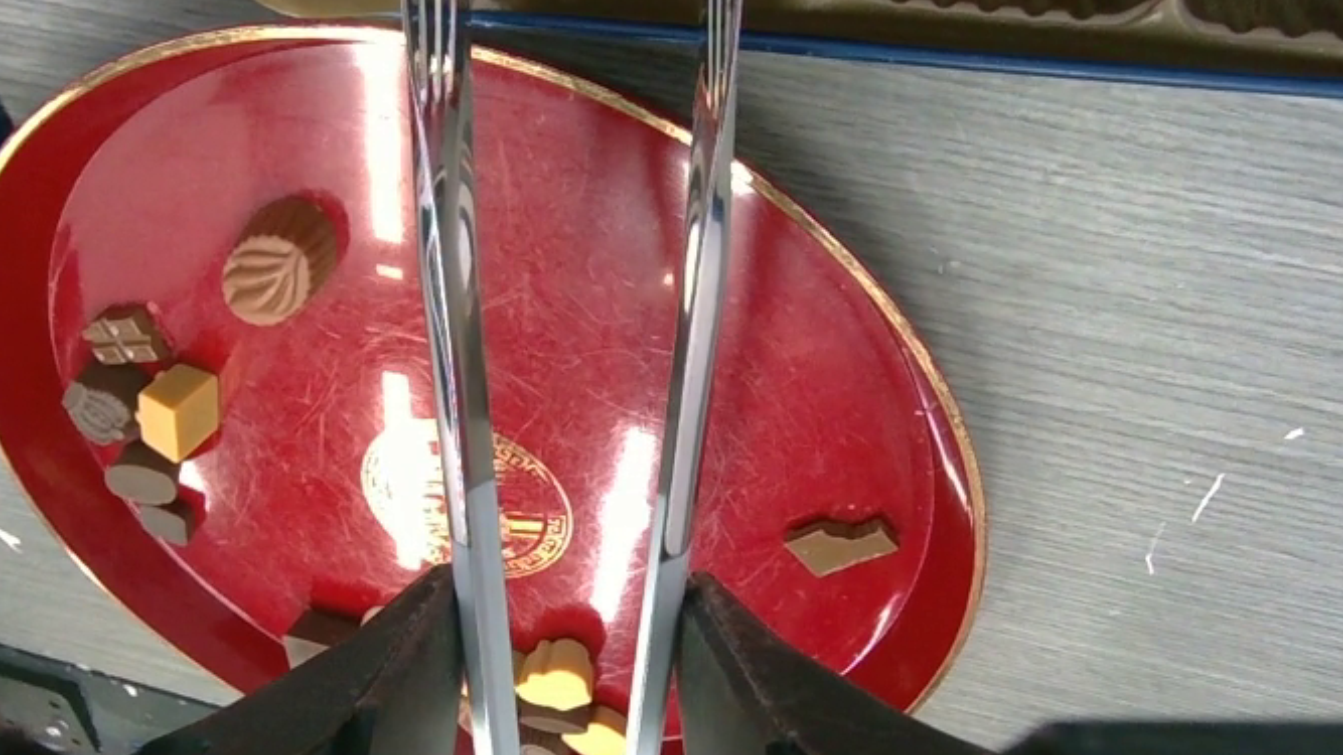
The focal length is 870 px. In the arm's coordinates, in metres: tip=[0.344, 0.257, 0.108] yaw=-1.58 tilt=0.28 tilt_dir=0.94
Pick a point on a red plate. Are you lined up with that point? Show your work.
Red plate: at (246, 115)
Spot straight below the gripper: (656, 310)
Offset right in the picture: about -0.100 m
Offset up in the picture: about 0.042 m
Picture right, in the arm's axes = (cos(yaw), sin(yaw)) = (cos(-1.58), sin(-1.58)) = (-0.009, -1.000)
Picture up, in the arm's axes = (-sin(yaw), cos(yaw)) = (1.000, -0.009)
Move = offset right * picture right + offset up * picture up = -0.100 * (-0.009, -1.000) + 0.042 * (1.000, -0.009) = (0.043, 0.100) m
Goal = tip + move = (0.344, 0.257) + (0.043, 0.100) = (0.387, 0.357) m
Distance to move = sqrt(0.043^2 + 0.100^2) = 0.109 m
Lined up (within 0.02 m)? 0.109 >= 0.02, so no
